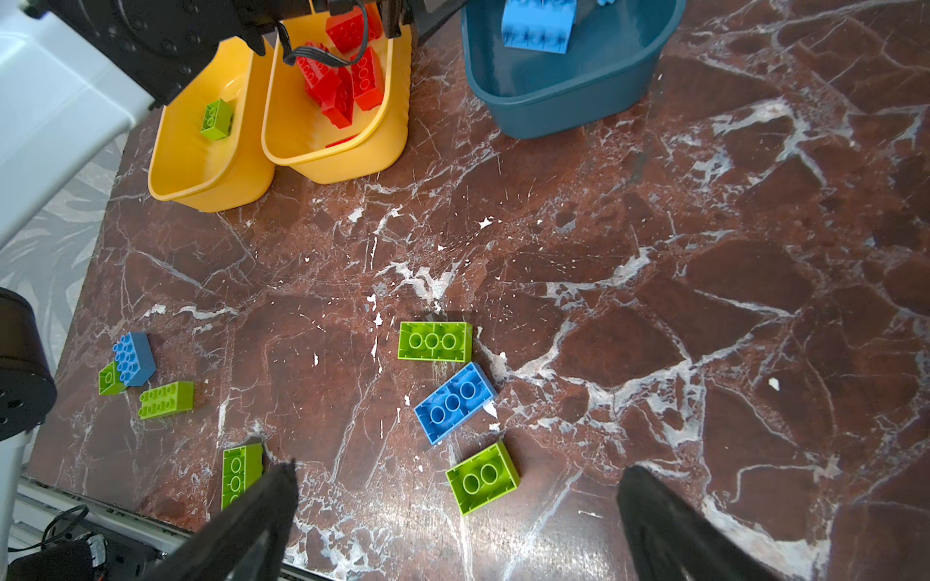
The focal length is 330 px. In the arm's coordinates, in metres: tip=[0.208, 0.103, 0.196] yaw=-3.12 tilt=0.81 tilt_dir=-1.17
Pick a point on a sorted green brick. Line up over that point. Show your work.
Sorted green brick: at (482, 479)
Going straight down, the gripper lands at: (534, 422)
Gap right in the picture ~ -0.039 m
Gap up in the picture ~ -0.036 m
Picture right, in the arm's axes = (cos(yaw), sin(yaw)) = (cos(-3.12), sin(-3.12)) = (-1.000, -0.022)
Picture up, in the arm's axes = (-sin(yaw), cos(yaw)) = (0.022, -1.000)
Move = gap right * picture right + gap up * picture up = -0.039 * (-1.000, -0.022) + (-0.036) * (0.022, -1.000) = (0.038, 0.037) m
Target = tip + move = (0.208, 0.103) + (0.038, 0.037) = (0.246, 0.140) m
Length of the move = sqrt(0.038**2 + 0.037**2) = 0.053 m
Lined up already (within 0.02 m)? 0.053 >= 0.02, so no
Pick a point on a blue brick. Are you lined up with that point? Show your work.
Blue brick: at (466, 392)
Going straight down, the gripper lands at: (534, 422)
Gap right in the picture ~ -0.053 m
Gap up in the picture ~ 0.022 m
Picture right, in the arm's axes = (cos(yaw), sin(yaw)) = (cos(-3.12), sin(-3.12)) = (-1.000, -0.022)
Picture up, in the arm's axes = (-sin(yaw), cos(yaw)) = (0.022, -1.000)
Move = gap right * picture right + gap up * picture up = -0.053 * (-1.000, -0.022) + 0.022 * (0.022, -1.000) = (0.053, -0.021) m
Target = tip + move = (0.208, 0.103) + (0.053, -0.021) = (0.261, 0.082) m
Length of the move = sqrt(0.053**2 + (-0.021)**2) = 0.057 m
Lined up (within 0.02 m)? 0.057 >= 0.02, so no
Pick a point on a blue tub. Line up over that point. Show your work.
Blue tub: at (544, 93)
Going straight down, the gripper lands at: (534, 422)
Gap right in the picture ~ 0.032 m
Gap up in the picture ~ 0.229 m
Picture right, in the arm's axes = (cos(yaw), sin(yaw)) = (cos(-3.12), sin(-3.12)) = (-1.000, -0.022)
Picture up, in the arm's axes = (-sin(yaw), cos(yaw)) = (0.022, -1.000)
Move = gap right * picture right + gap up * picture up = 0.032 * (-1.000, -0.022) + 0.229 * (0.022, -1.000) = (-0.027, -0.230) m
Target = tip + move = (0.208, 0.103) + (-0.027, -0.230) = (0.181, -0.127) m
Length of the move = sqrt((-0.027)**2 + (-0.230)**2) = 0.232 m
Lined up already (within 0.02 m)? 0.232 >= 0.02, so no
